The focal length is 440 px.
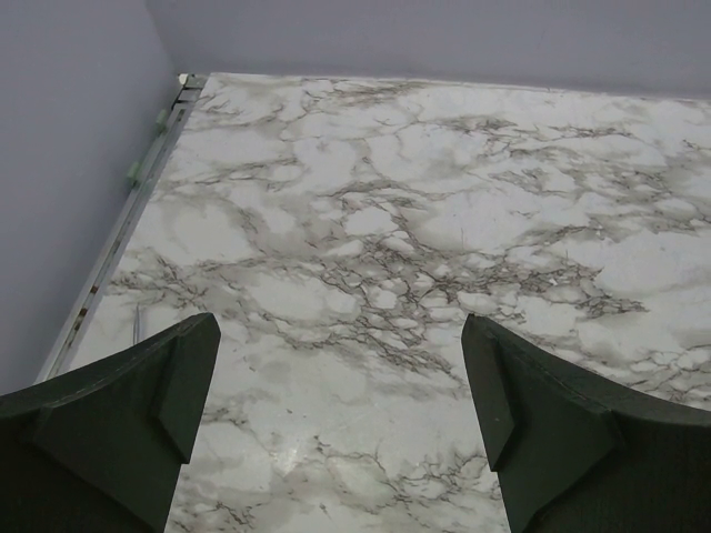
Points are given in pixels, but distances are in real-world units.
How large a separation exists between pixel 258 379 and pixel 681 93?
2.141 ft

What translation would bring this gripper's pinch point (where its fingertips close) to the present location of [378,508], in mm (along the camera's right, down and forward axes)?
(22, 168, 193)

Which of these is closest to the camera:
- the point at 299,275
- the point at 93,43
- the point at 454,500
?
the point at 454,500

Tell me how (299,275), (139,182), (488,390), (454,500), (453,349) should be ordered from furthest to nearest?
(139,182) → (299,275) → (453,349) → (454,500) → (488,390)

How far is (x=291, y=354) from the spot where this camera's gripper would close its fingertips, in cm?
27.3

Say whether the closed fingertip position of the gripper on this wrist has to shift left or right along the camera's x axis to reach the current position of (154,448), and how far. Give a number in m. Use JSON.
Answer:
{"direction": "left", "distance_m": 0.044}

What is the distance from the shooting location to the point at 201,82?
2.085 ft

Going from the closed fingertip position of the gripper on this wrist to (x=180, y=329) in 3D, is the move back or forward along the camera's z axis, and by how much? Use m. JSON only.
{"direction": "back", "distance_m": 0.021}

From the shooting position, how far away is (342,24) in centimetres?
56.9

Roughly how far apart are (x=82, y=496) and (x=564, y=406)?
0.093m

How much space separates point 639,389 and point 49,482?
17.19 inches

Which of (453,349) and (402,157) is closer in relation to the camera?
(453,349)

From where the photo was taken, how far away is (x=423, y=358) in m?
0.403

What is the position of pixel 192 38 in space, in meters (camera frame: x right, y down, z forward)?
(-0.235, -0.329, 0.607)

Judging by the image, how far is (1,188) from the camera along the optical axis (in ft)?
1.284

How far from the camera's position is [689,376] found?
1.267ft

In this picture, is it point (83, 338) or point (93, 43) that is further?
point (93, 43)

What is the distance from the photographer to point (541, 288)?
0.437 m

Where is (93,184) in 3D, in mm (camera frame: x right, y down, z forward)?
(-311, -102, 506)

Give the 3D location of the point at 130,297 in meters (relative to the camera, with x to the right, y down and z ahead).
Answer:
(-0.235, 0.026, 0.445)

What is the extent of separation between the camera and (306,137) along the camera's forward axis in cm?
55.8

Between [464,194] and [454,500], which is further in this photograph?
[464,194]

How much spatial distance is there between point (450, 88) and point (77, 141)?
468mm

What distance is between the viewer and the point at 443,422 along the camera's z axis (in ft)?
1.225

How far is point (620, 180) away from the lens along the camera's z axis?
50.6 cm

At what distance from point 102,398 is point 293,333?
33.5cm

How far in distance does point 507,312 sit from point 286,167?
307 millimetres
